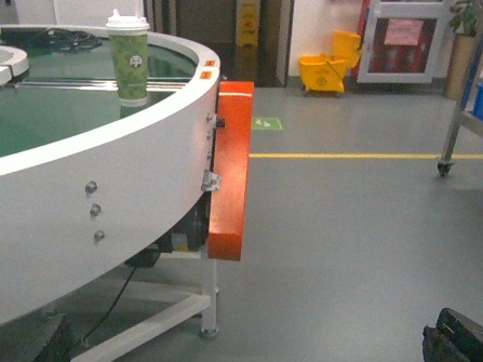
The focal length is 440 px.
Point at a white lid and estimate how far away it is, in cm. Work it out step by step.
Position in the image: (116, 22)
Edges: (109, 17), (148, 28)
Apparent size = √((148 − 109)² + (28 − 17)²) = 41 px
True size ≈ 8.5 cm
Distance = focal length × true size / apparent size = 440 × 8.5 / 41 = 91.2 cm
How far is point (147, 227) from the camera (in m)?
0.834
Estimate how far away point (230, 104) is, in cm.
105.0
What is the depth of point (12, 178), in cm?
59.0
